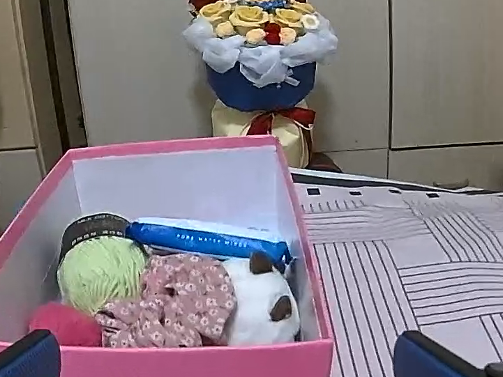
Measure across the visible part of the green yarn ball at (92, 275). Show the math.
Real size ≈ 7.0 cm
Opposite edges: (60, 288), (145, 256)
Size in the image = √((145 - 60)² + (288 - 256)²) = 91 px
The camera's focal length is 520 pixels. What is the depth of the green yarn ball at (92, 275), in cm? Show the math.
Depth = focal length · real size / size in the image = 520 · 7.0 / 91 = 40.0 cm
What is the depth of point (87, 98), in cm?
113.5
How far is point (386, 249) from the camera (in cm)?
50.0
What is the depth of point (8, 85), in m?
1.228
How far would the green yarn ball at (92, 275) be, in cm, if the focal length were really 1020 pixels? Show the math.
Depth = focal length · real size / size in the image = 1020 · 7.0 / 91 = 78.5 cm
